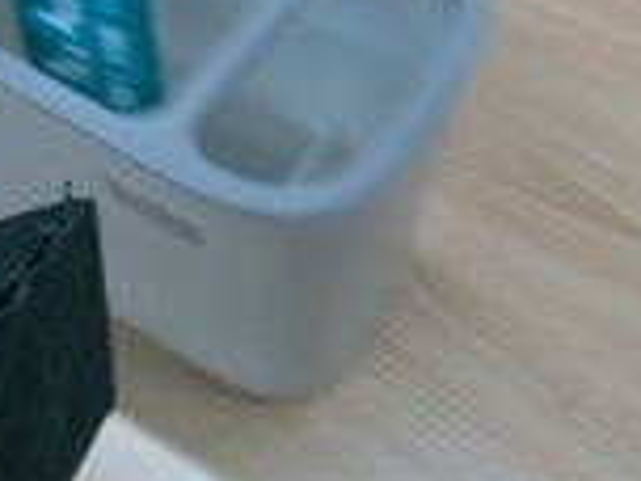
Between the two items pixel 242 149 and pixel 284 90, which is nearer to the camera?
pixel 284 90

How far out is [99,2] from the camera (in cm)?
20.1

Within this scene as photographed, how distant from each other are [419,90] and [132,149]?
0.05 m

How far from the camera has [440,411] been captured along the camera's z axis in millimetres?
255

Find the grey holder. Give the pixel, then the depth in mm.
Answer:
(229, 229), 162 mm

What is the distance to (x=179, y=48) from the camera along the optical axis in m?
0.25

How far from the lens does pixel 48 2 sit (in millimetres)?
201

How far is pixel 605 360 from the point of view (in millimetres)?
263

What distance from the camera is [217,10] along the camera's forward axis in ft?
0.77

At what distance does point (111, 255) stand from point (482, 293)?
0.11 meters

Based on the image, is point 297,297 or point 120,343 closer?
point 297,297

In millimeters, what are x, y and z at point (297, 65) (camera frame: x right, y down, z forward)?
(-5, -45, 234)

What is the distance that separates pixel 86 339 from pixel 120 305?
0.16 metres

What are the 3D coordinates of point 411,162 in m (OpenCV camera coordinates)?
(0.017, -0.014, 0.163)

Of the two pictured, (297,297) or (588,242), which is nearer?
(297,297)

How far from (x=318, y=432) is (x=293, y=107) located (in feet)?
0.29

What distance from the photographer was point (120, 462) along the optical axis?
24.7 centimetres

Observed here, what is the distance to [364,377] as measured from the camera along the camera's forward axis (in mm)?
259
